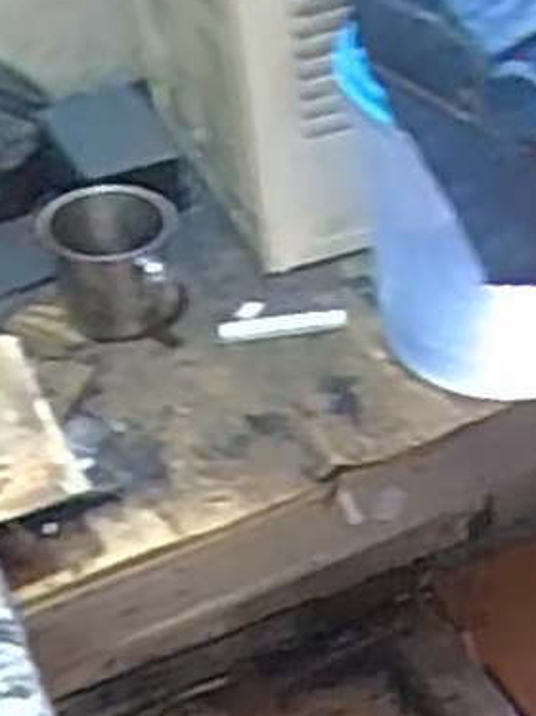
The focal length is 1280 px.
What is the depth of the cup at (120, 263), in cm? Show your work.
Edges: (110, 183), (110, 343)
True size ≈ 10.4 cm
Apparent size = 343 − 183 = 160 px
Distance = focal length × true size ÷ apparent size = 1280 × 10.4 ÷ 160 = 83.2 cm
